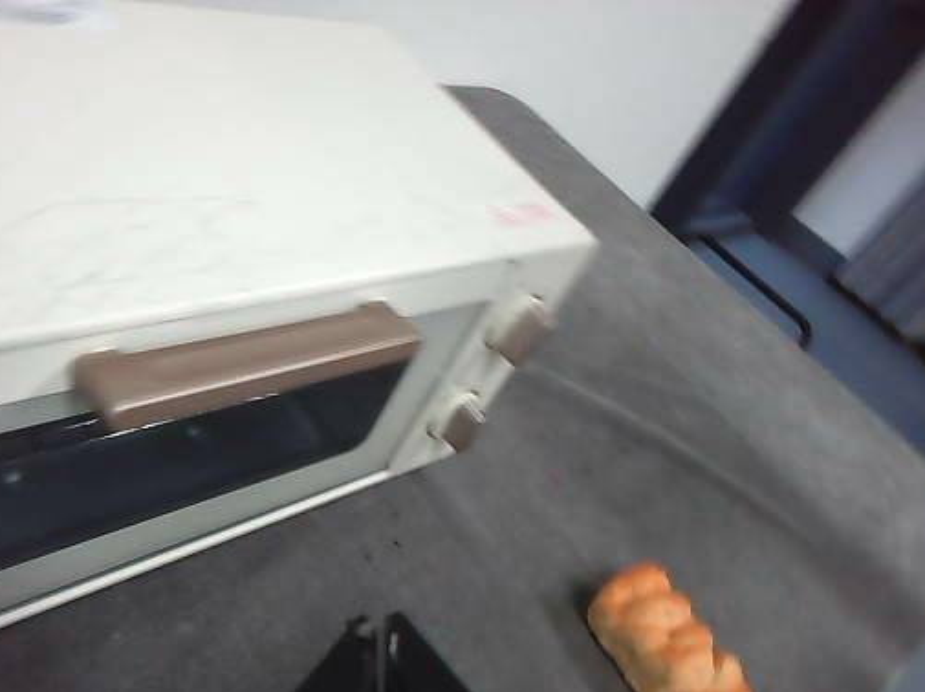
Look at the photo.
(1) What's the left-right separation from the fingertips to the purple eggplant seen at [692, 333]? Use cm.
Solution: I'd need a view that shows the purple eggplant, and this one doesn't.
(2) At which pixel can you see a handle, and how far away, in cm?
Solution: [250, 361], 28.4 cm
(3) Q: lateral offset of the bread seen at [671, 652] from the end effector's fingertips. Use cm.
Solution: 16.5 cm to the right
